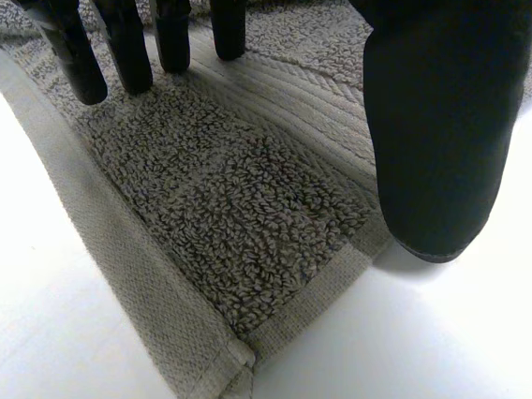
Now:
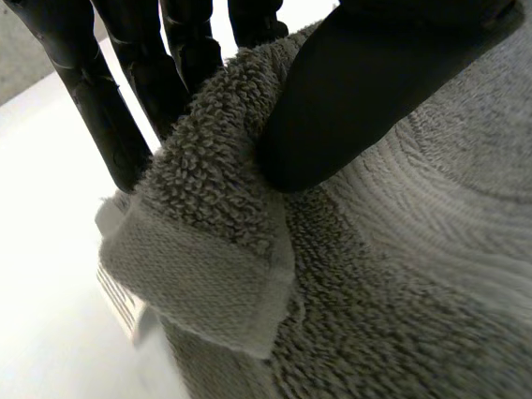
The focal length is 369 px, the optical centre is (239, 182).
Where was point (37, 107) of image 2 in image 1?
out of view
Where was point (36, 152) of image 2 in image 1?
out of view
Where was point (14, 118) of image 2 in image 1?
out of view
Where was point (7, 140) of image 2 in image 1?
out of view
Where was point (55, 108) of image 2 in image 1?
out of view
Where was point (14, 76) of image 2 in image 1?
out of view
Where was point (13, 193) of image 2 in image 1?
out of view
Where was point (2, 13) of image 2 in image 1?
out of view
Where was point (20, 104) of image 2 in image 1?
out of view
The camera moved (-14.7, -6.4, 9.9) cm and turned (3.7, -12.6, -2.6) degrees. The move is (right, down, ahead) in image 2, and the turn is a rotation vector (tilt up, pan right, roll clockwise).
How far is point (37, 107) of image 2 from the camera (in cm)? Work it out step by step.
In image 1: out of view, so can't triangulate
Depth by eye ≈ 49.5 cm
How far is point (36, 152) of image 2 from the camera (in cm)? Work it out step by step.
In image 1: out of view, so can't triangulate
Depth by eye ≈ 39.9 cm
